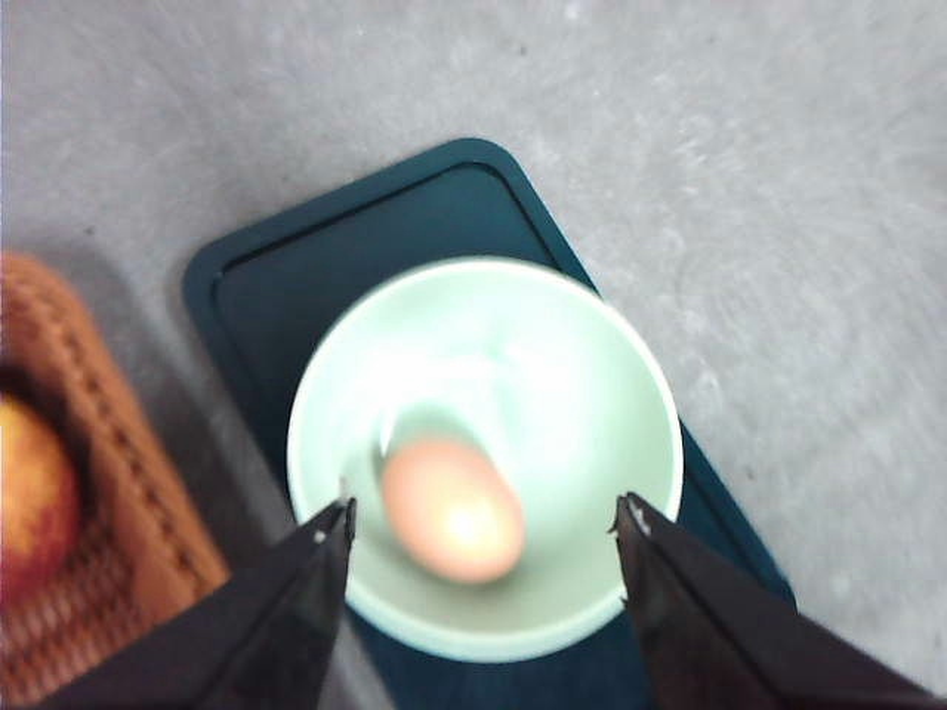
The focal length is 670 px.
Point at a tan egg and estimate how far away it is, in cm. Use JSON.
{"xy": [452, 511], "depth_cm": 25.4}
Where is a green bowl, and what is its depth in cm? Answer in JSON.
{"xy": [563, 401], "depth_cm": 28.9}
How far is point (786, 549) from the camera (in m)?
0.302
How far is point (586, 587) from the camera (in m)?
0.232
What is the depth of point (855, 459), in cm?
32.1
